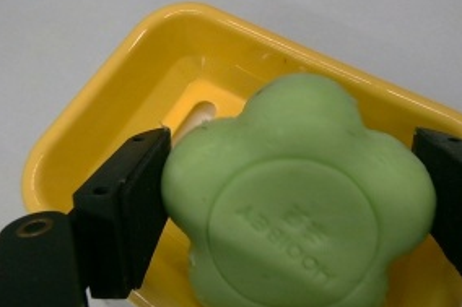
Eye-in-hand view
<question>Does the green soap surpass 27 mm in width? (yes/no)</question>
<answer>Yes</answer>
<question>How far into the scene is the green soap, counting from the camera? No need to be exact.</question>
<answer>The camera is 68 mm from the green soap.</answer>
